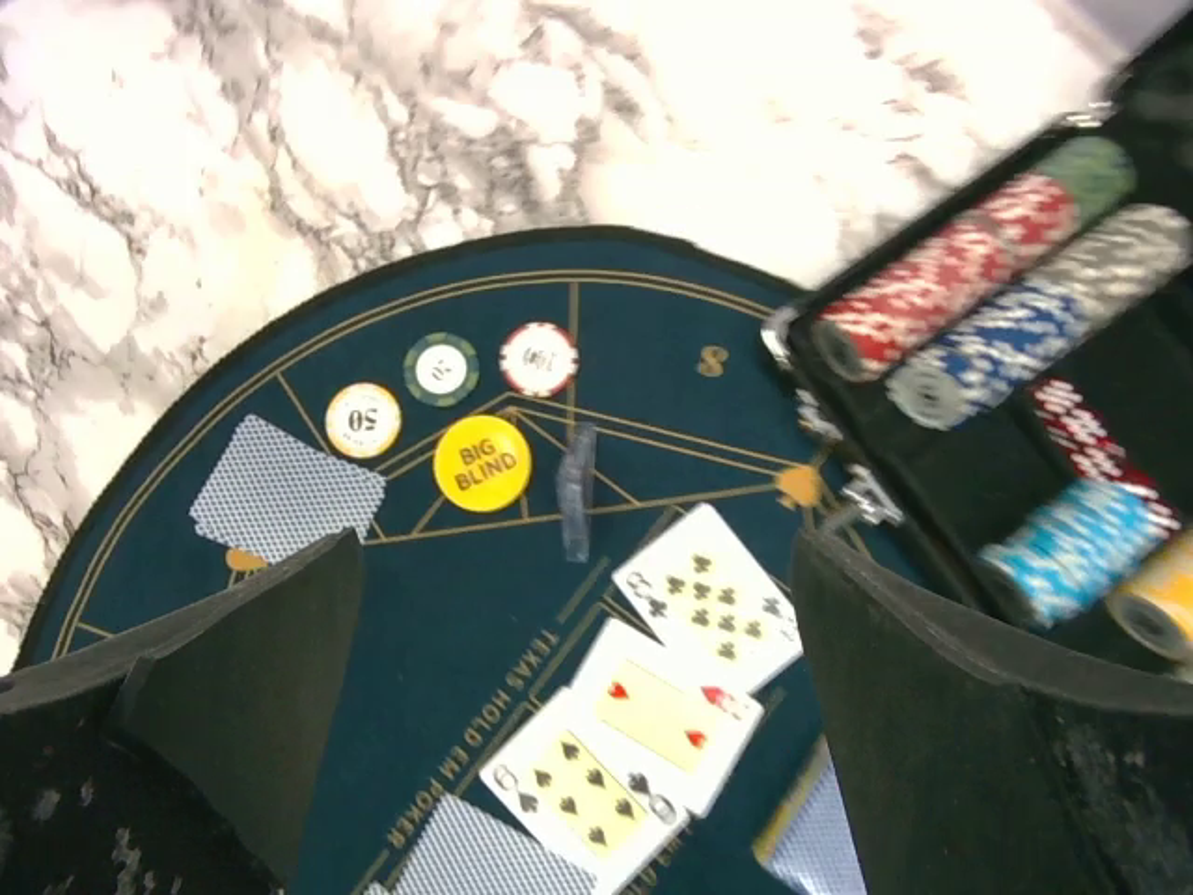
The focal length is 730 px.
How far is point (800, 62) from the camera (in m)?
0.41
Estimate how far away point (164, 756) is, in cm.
8.3
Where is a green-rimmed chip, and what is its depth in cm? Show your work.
Position in the image: (440, 368)
Edge pixels: (441, 332), (441, 407)
Apparent size = 407 − 332 = 75 px
Real size ≈ 4.0 cm
Distance from the camera = focal length × real size ÷ apparent size = 730 × 4.0 ÷ 75 = 38.9 cm
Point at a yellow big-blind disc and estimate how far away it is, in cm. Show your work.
Position in the image: (481, 455)
Edge pixels: (433, 464), (530, 464)
Apparent size = 530 − 433 = 97 px
Real size ≈ 5.1 cm
Distance from the camera = focal length × real size ÷ apparent size = 730 × 5.1 ÷ 97 = 38.4 cm
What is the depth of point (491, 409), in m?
0.39
